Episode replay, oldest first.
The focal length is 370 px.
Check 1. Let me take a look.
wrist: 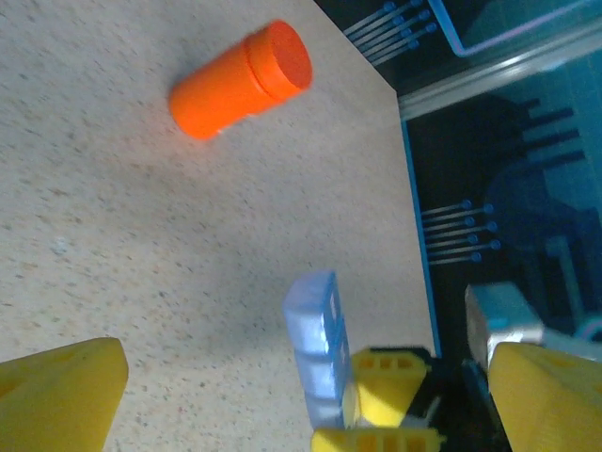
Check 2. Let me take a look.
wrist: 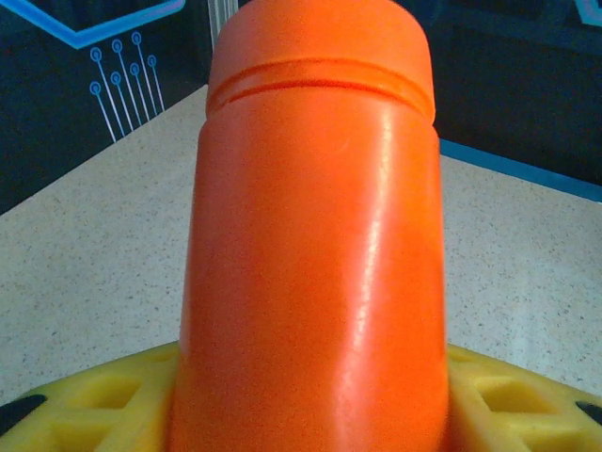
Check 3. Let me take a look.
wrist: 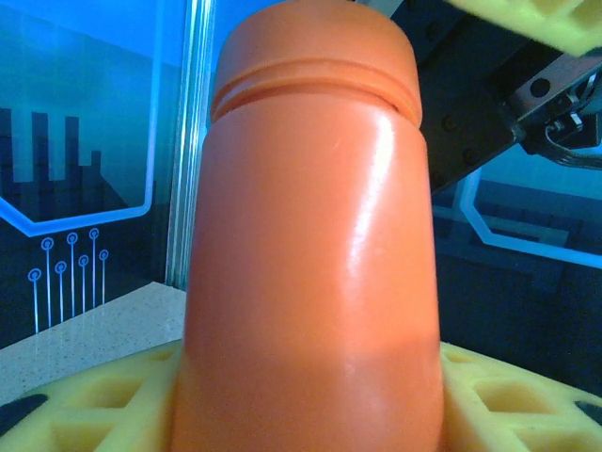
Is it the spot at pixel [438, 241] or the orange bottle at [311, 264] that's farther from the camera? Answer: the spot at pixel [438, 241]
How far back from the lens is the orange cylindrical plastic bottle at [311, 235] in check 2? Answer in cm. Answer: 5.6 cm
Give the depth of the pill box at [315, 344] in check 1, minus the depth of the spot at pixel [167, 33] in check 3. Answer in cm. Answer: -43.6 cm
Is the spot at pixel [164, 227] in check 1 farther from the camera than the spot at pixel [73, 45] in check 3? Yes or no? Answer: no
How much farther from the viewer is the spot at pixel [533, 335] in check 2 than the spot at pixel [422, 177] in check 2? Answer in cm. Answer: 30.3 cm
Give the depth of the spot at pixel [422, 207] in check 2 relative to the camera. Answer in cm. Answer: 6.4 cm
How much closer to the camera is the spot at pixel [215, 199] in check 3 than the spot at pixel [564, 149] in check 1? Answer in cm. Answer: 59.7 cm
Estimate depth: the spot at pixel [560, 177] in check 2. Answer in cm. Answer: 57.6 cm
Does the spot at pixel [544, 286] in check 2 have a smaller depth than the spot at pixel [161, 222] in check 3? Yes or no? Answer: yes
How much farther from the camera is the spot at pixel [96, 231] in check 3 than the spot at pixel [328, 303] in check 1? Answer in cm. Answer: 38.4 cm
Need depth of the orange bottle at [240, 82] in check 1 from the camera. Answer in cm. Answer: 25.2 cm
